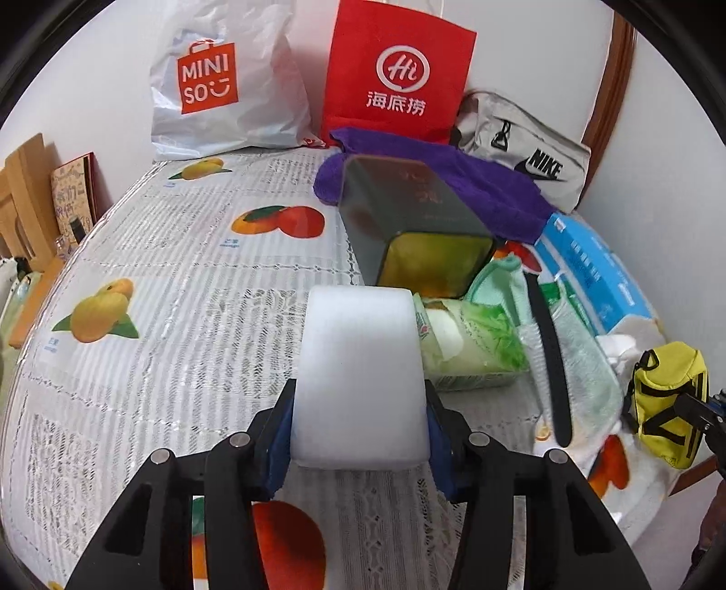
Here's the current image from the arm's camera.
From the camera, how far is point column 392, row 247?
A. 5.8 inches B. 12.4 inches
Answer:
A. 5.8 inches
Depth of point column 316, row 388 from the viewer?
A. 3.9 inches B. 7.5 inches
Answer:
A. 3.9 inches
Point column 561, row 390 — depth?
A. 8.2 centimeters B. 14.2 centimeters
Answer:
B. 14.2 centimeters
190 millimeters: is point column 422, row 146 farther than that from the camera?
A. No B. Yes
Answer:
B. Yes
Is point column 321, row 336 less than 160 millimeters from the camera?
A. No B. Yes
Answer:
B. Yes
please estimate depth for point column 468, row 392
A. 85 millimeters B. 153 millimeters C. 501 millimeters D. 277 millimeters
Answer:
B. 153 millimeters
